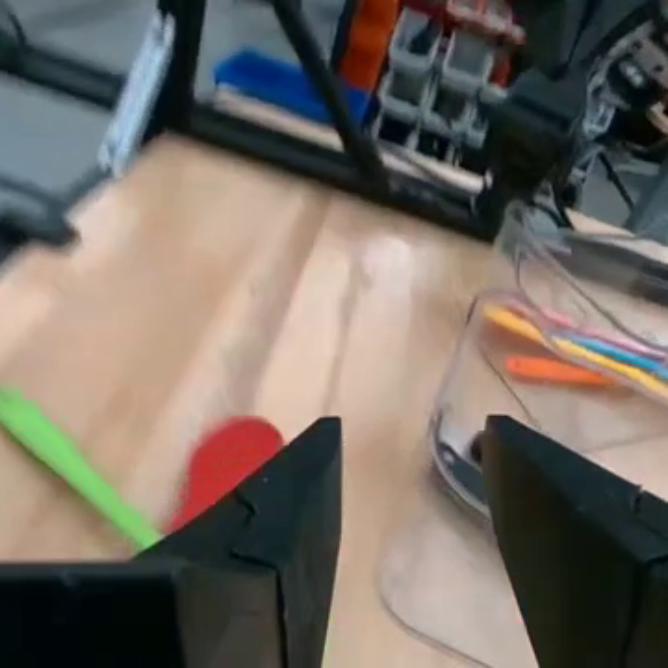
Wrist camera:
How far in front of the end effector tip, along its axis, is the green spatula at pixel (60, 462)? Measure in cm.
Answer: 15.5 cm ahead.
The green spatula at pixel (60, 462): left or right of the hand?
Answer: Easy: left.
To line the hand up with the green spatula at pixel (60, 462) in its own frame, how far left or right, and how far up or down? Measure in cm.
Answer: Go 15.4 cm to the left and 10.5 cm down.
